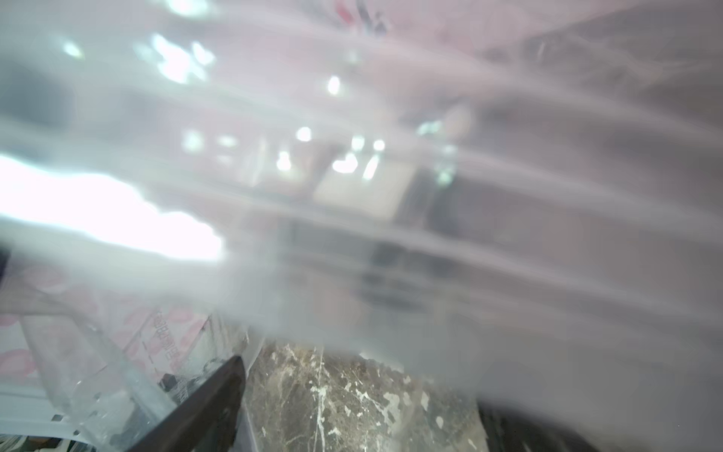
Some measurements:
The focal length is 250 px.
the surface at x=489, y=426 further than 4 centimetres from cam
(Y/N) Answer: Y
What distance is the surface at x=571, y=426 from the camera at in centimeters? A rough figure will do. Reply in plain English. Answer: About 19 centimetres from the camera.
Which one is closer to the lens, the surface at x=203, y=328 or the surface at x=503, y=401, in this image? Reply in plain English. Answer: The surface at x=503, y=401, I think.
